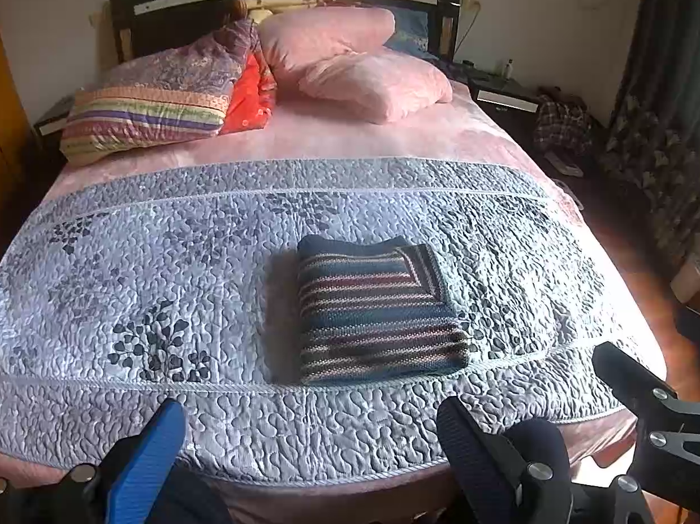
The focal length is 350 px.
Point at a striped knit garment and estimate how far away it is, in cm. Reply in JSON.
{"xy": [376, 308], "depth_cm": 52.4}
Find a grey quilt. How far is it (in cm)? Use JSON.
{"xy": [141, 260], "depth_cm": 65.4}
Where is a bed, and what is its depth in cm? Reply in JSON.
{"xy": [254, 446], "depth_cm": 44.4}
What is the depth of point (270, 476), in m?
0.414
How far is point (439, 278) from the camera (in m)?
0.565
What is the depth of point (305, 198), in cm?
76.4
